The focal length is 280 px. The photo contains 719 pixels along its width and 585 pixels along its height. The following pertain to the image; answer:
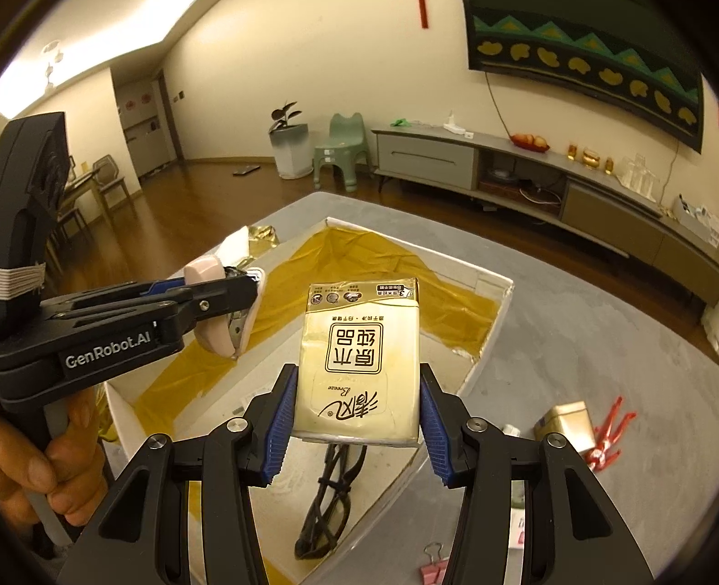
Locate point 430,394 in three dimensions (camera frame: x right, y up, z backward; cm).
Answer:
(2.6, -3.7, -9.4)

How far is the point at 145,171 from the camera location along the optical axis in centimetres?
372.7

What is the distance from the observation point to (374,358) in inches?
4.29

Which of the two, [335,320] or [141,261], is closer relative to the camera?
[335,320]

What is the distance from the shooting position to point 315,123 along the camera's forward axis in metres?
2.065

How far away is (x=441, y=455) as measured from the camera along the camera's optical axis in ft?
0.237

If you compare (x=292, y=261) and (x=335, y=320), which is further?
(x=292, y=261)

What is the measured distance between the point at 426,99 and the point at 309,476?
1.909m

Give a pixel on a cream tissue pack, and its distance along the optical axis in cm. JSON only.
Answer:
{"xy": [361, 360], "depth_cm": 10.9}

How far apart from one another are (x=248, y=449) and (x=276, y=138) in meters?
2.370

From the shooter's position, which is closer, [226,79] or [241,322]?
[241,322]

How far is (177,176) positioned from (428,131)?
12.403ft

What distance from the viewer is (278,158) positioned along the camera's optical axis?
2118 mm

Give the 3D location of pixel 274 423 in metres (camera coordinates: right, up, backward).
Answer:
(-0.026, -0.041, -0.079)

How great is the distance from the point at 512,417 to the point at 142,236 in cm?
268.4

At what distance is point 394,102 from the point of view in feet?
5.169

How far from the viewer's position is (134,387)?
0.190 m

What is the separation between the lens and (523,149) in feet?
3.744
